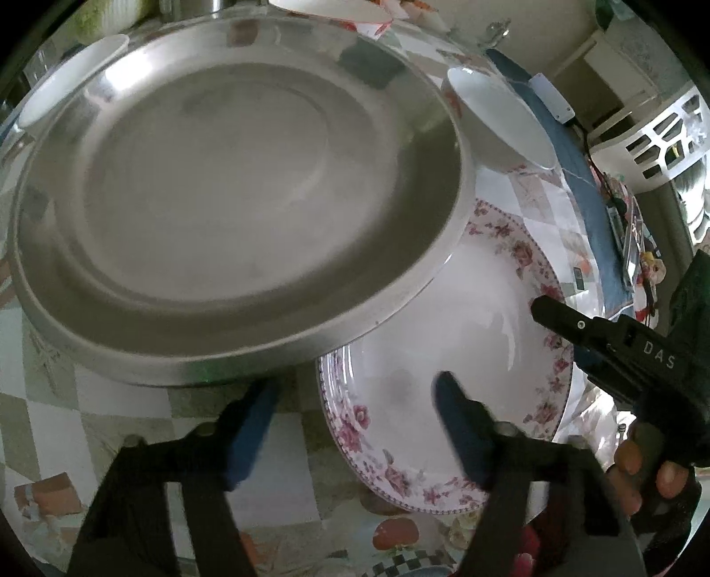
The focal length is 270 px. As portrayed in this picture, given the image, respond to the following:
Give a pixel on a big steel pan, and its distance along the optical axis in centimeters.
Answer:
[244, 178], 11.4 centimeters

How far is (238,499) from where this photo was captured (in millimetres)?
102

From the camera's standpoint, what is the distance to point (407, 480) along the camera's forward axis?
113mm

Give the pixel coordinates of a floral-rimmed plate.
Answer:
(466,320)

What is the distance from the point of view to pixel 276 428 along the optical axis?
0.386 feet

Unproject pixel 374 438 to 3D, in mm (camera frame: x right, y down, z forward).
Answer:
(10, 63, 119)

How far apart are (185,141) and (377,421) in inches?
6.92

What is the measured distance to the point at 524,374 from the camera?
159 mm

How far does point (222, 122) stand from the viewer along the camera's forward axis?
0.112 meters

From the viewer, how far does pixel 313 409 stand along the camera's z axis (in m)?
0.125

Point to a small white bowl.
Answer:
[67,76]

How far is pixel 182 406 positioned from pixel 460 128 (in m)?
0.199

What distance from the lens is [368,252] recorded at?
0.364 feet

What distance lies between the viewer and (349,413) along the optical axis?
0.372 ft

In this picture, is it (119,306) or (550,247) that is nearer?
(119,306)

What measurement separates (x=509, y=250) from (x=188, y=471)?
0.206 meters

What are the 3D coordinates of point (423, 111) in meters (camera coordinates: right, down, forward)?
(0.039, -0.110, 0.122)

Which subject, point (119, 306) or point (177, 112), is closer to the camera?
point (119, 306)

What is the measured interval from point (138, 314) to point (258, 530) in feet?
0.397

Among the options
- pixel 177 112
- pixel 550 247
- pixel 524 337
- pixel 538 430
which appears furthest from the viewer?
pixel 550 247
